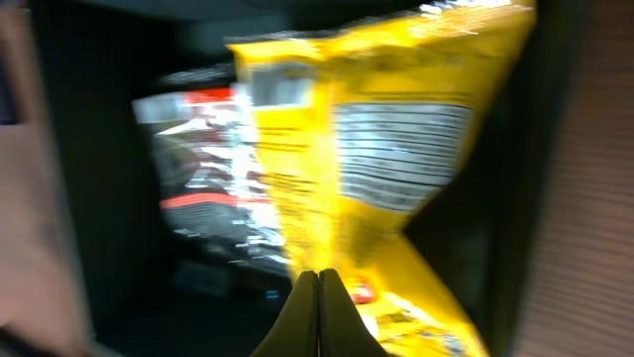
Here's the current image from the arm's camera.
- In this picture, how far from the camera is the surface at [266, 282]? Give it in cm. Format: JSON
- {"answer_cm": 20.9}
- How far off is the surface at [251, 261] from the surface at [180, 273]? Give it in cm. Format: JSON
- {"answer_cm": 5.6}
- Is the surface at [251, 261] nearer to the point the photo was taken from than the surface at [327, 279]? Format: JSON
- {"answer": false}
